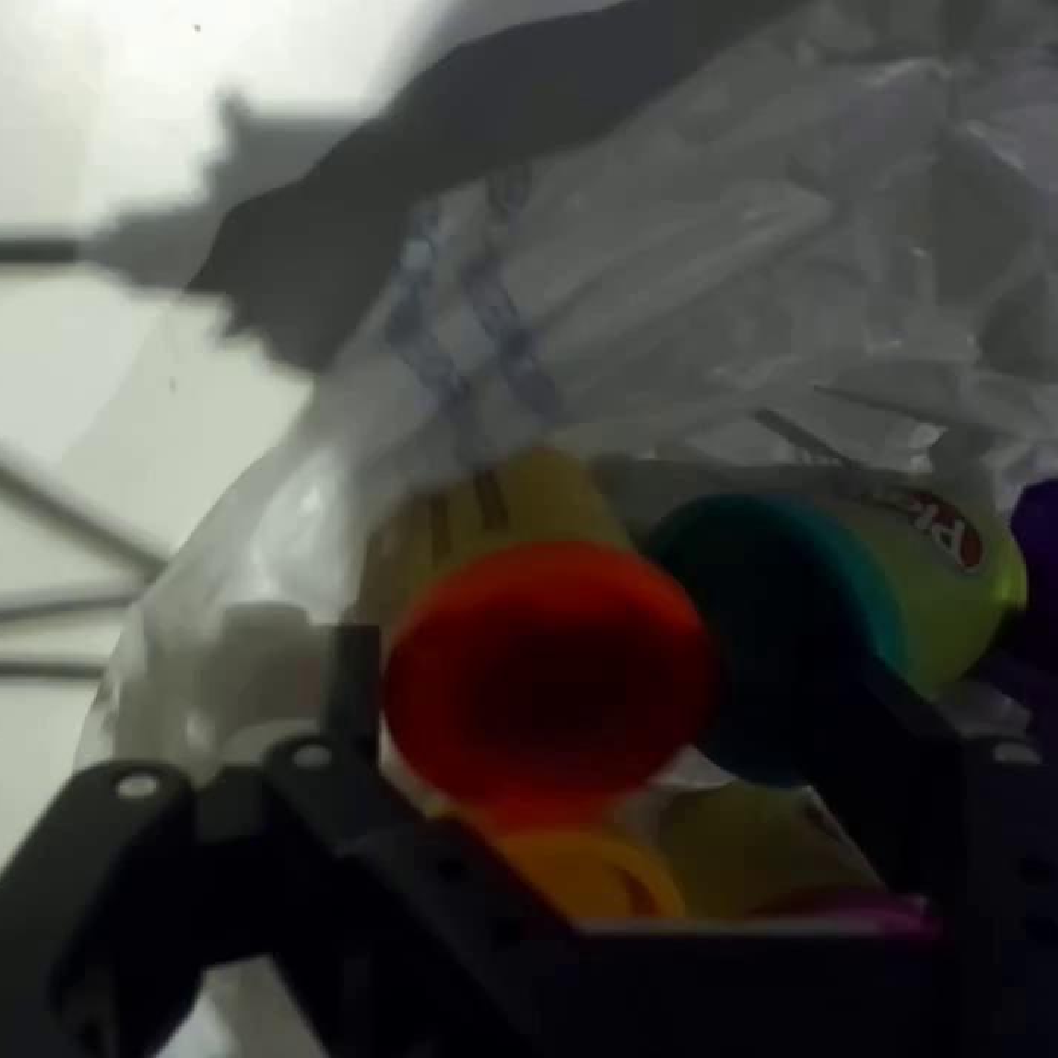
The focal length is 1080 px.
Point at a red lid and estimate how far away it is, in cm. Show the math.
Location: (550, 670)
Opposite edges: (409, 762), (684, 595)
Span in the image = sqrt((684 - 409)^2 + (762 - 595)^2) = 322 px
True span ≈ 4.6 cm
Distance = focal length * true span / span in the image = 1080 * 4.6 / 322 = 15.4 cm
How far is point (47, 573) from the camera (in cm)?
22.1
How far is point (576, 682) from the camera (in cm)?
15.4
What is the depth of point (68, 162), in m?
0.189
